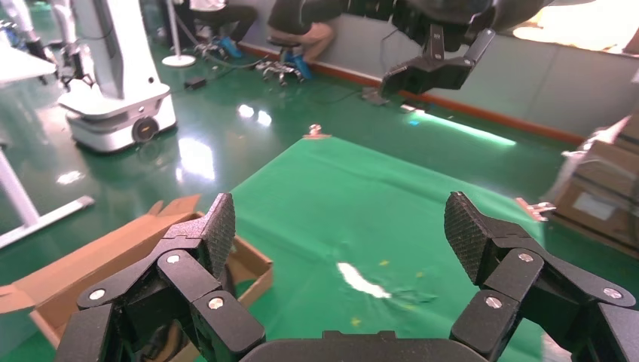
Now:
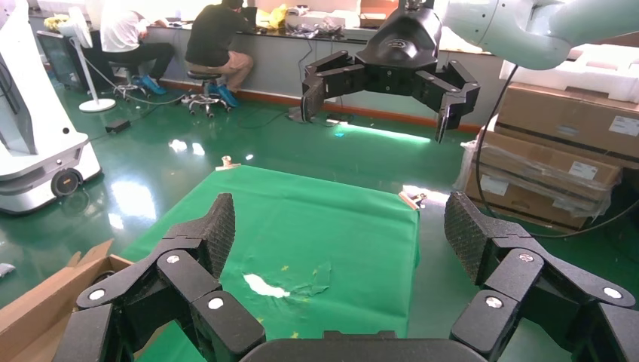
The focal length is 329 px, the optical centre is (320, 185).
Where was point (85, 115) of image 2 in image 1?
[166, 68]
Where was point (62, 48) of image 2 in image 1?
[155, 3]
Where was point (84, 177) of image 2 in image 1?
[160, 127]
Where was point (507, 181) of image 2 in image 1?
[615, 204]
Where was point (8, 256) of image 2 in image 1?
[89, 190]
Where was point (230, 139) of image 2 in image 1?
[299, 111]
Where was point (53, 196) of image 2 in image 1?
[132, 141]
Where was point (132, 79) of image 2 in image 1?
[213, 39]
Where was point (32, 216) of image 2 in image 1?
[113, 156]
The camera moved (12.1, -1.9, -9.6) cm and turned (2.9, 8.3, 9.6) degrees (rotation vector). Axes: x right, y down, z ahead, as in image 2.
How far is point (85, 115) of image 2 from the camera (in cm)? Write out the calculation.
Same point in image 1: (166, 68)
Lens distortion: small
Corrected for the turn = (166, 68) rotated by (-2.9, -8.3, -9.6) degrees = (88, 110)
Shift in y = 110 − 115 = -5 px, too small to triangulate
Depth by eye ≈ 332.7 cm
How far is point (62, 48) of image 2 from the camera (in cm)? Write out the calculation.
Same point in image 1: (155, 3)
Lens distortion: small
Corrected for the turn = (155, 3) rotated by (-2.9, -8.3, -9.6) degrees = (66, 44)
Shift in x = 66 − 62 = 4 px, too small to triangulate
Depth by eye ≈ 363.9 cm
